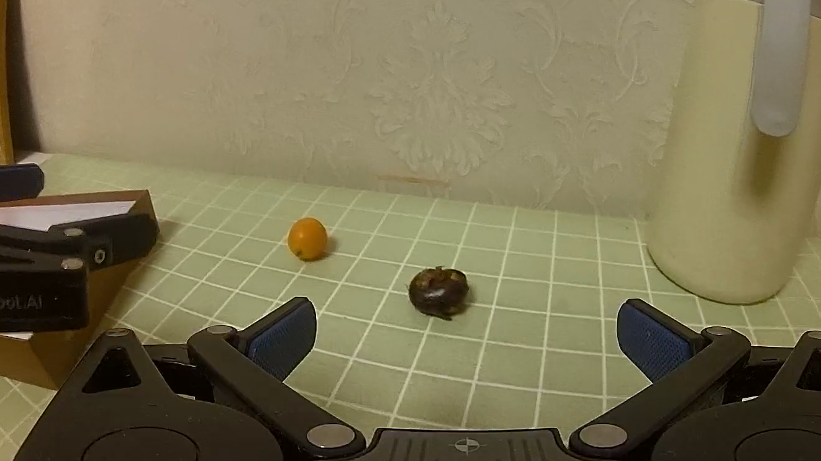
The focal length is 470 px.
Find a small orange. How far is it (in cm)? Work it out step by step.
Position in the image: (307, 236)
Edges: (307, 217), (307, 260)
Apparent span = 260 - 217 = 43 px
Physical span ≈ 3.4 cm
Depth = focal length × physical span / apparent span = 470 × 3.4 / 43 = 37.2 cm
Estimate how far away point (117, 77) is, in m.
0.498
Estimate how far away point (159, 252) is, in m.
0.350
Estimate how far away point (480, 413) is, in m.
0.233
